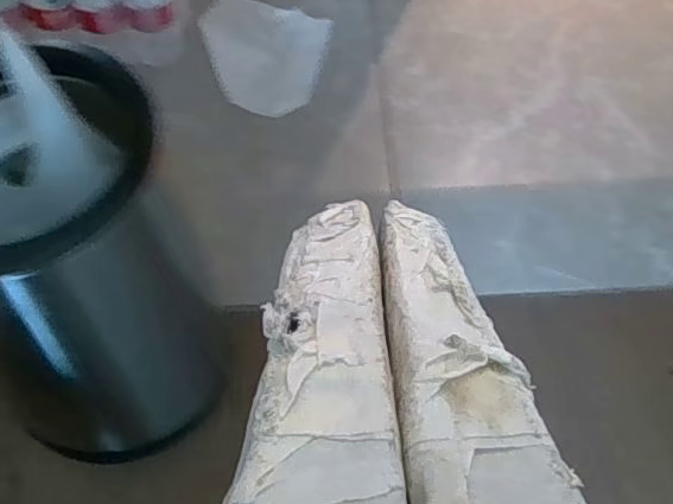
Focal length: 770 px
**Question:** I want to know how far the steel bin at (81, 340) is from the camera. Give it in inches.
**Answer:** 21.9

